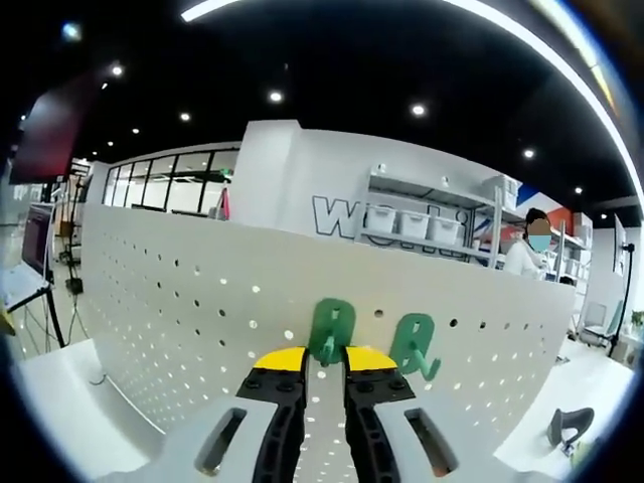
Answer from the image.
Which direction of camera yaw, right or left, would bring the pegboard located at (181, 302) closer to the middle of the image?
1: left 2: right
1
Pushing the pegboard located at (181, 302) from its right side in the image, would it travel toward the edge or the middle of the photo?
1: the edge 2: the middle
1
